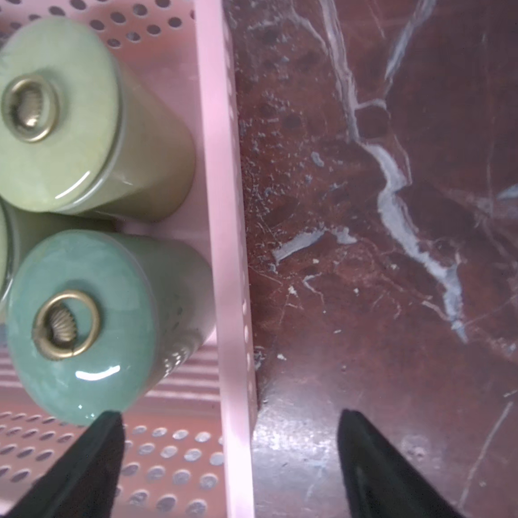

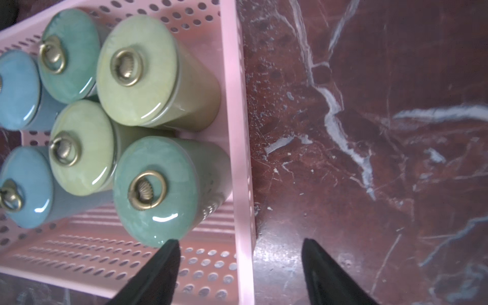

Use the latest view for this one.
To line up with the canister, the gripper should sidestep left.
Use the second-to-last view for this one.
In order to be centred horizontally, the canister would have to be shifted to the right.
